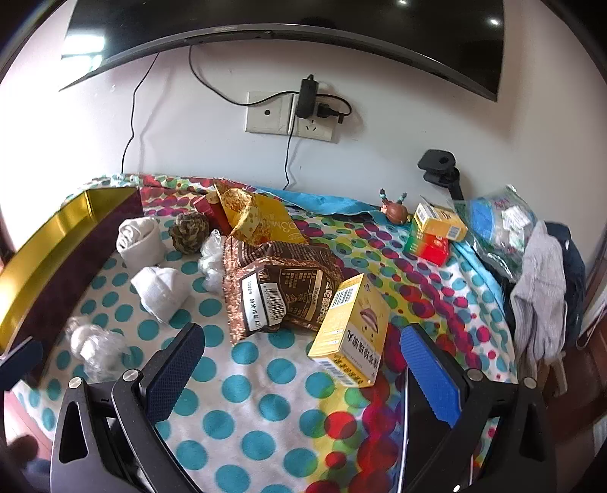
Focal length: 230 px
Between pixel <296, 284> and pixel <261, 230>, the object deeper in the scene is pixel <261, 230>.
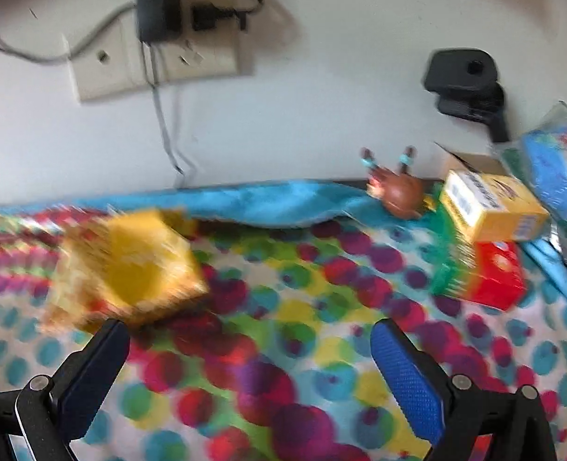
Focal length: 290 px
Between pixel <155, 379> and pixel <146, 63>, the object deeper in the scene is pixel <146, 63>.
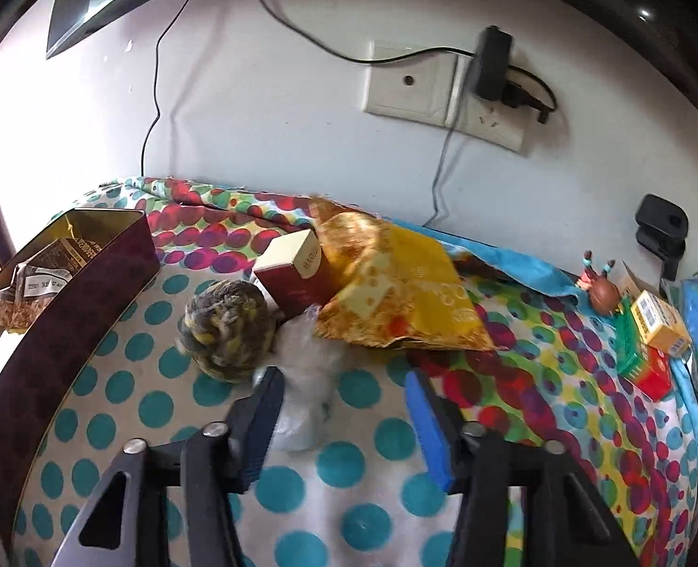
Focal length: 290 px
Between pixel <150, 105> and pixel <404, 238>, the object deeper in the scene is pixel <150, 105>.
